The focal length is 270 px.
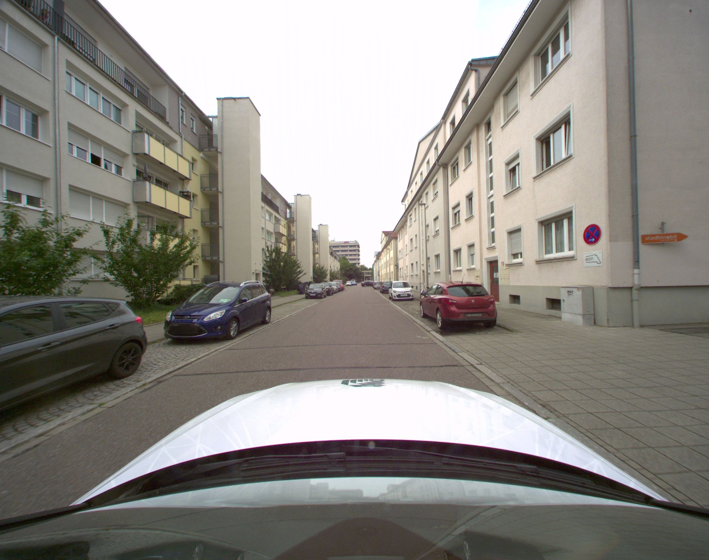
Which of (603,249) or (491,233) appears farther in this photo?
(491,233)

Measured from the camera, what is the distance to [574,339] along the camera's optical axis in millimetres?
5876

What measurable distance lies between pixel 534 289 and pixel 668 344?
5.09m

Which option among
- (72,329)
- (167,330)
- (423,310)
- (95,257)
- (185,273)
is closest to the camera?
(72,329)

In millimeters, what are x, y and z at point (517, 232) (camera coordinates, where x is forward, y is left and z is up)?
(11443, -6822, 1943)

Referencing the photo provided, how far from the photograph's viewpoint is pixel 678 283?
7.01 m

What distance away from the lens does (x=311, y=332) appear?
26.0 feet

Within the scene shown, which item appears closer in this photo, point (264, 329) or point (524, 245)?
point (264, 329)

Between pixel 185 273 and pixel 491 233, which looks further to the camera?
pixel 185 273

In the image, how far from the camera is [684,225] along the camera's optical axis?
22.9 ft

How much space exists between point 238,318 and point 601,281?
34.1 feet

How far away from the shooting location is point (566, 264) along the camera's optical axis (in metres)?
8.50

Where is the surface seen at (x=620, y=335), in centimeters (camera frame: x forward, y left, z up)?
(611, -602, -129)

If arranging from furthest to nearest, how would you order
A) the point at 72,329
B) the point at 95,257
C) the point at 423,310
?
the point at 95,257, the point at 423,310, the point at 72,329

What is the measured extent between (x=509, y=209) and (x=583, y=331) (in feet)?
21.9

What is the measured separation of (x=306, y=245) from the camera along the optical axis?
45.2m

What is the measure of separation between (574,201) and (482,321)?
4701 mm

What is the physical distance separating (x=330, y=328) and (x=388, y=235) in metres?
59.4

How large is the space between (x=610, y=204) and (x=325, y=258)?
211 ft

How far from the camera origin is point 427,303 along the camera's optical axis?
31.1 ft

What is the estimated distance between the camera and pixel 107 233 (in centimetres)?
1149

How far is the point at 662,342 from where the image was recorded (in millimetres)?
5335

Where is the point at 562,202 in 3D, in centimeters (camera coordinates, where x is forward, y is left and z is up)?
(857, -655, 242)
